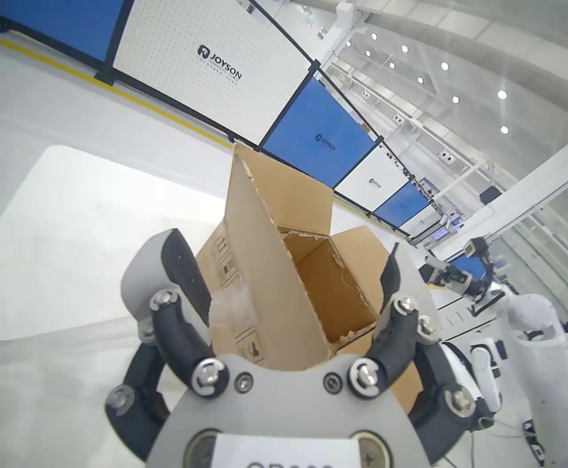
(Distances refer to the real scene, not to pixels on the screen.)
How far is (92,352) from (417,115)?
7766mm

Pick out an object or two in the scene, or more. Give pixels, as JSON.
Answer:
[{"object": "box", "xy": [284, 283]}]

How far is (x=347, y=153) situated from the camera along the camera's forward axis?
9.340ft

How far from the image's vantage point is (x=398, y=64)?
5733mm

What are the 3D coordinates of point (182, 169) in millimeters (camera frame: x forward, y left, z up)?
(1576, 805, 488)

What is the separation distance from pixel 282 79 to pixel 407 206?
3361mm

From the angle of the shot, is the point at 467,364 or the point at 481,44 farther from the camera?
the point at 481,44

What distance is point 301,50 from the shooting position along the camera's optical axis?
1.847m

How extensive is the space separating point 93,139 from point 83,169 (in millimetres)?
1218

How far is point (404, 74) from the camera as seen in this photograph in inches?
225.21

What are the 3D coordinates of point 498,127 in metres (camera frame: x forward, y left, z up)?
(4.679, -5.042, 2.570)

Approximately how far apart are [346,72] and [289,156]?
18.828 ft

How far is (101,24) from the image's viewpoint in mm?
1354

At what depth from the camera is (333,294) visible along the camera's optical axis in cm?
51.9

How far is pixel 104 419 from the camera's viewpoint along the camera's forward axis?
22.4 centimetres

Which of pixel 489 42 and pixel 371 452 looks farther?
pixel 489 42

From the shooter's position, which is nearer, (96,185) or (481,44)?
(96,185)

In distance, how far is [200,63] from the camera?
1.713 metres
